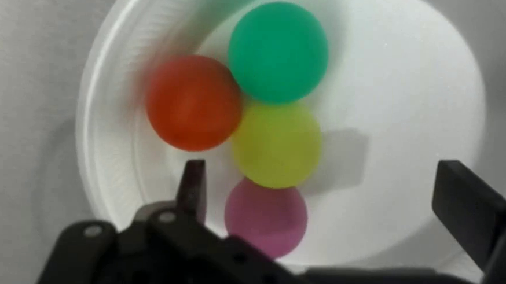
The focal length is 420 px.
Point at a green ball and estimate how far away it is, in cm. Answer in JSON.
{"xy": [278, 52], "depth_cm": 15.4}
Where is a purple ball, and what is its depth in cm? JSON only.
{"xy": [266, 216], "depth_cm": 18.7}
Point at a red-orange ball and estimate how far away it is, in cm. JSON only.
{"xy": [194, 102], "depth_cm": 15.9}
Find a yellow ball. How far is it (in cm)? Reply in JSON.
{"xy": [277, 144], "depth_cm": 17.1}
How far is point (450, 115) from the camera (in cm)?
20.0
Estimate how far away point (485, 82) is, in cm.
19.0
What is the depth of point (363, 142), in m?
0.207
